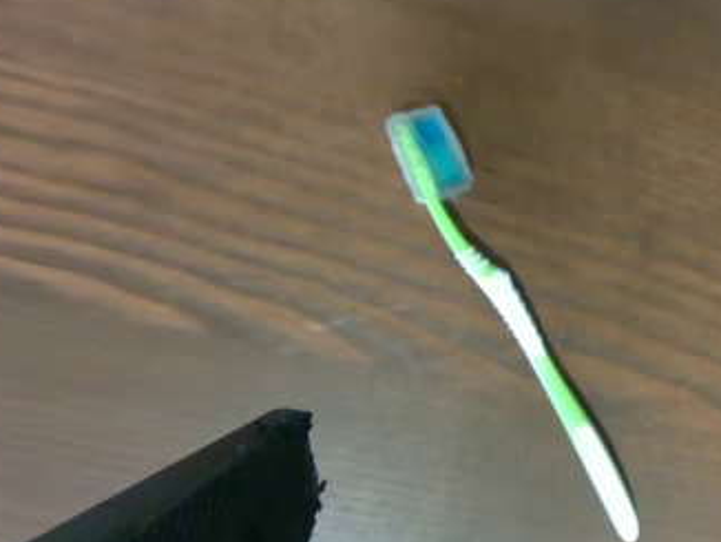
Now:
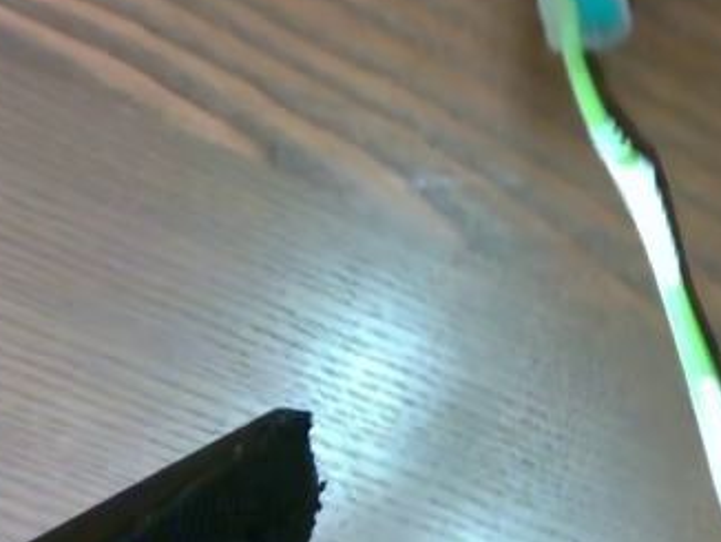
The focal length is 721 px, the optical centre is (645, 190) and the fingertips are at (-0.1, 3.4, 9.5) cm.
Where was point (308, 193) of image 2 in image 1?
[243, 350]
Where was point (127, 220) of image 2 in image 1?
[91, 403]
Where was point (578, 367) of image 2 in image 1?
[481, 445]
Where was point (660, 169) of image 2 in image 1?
[514, 274]
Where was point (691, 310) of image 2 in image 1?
[560, 378]
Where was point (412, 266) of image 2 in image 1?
[334, 391]
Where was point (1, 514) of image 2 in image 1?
out of view
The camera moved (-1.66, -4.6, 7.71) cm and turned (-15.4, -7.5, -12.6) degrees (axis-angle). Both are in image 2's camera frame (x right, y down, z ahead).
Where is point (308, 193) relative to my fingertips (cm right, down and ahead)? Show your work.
In image 1: (243, 350)
Lens distortion: small
With the camera's turn undone = (243, 350) rotated by (15.4, 7.5, 12.6) degrees = (358, 76)
Shift in y = 76 − 193 = -117 px
Pixels from centre = 76 − 190 = -114 px
Depth = (focal length × move down − pixels from centre × move ahead) ÷ shift = (721 × (-4.6) − (-114) × 7.71) ÷ (-117) = (-3316.6 − (-878.94)) ÷ (-117) = -2437.66 ÷ (-117) = 20.8 cm
Right of the camera = (x − centre x) × depth ÷ focal length = (308 − 645) × 20.8 ÷ 721 = -9.7 cm
Down from the camera = (y − centre y) × depth ÷ focal length = (193 − 190) × 20.8 ÷ 721 = 0.1 cm
Offset = (right, down, depth) − fingertips = (-9.7, 0.1, 20.8) − (-0.1, 3.4, 9.5) = (-9.6, -3.3, 11.3) cm
Between the fingers? no
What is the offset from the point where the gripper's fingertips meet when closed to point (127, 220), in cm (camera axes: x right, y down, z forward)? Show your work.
In image 1: (91, 403)
Lens distortion: small
With the camera's turn undone = (91, 403) rotated by (15.4, 7.5, 12.6) degrees = (228, 93)
Shift in y = 93 − 220 = -127 px
Pixels from centre = 93 − 190 = -97 px
Depth = (focal length × move down − pixels from centre × move ahead) ÷ shift = (721 × (-4.6) − (-97) × 7.71) ÷ (-127) = (-3316.6 − (-747.87)) ÷ (-127) = -2568.73 ÷ (-127) = 20.2 cm
Right of the camera ≈ -14.7 cm
Down from the camera ≈ 0.8 cm
Offset = (right, down, depth) − fingertips = (-14.7, 0.8, 20.2) − (-0.1, 3.4, 9.5) = (-14.6, -2.6, 10.7) cm
Between the fingers? no
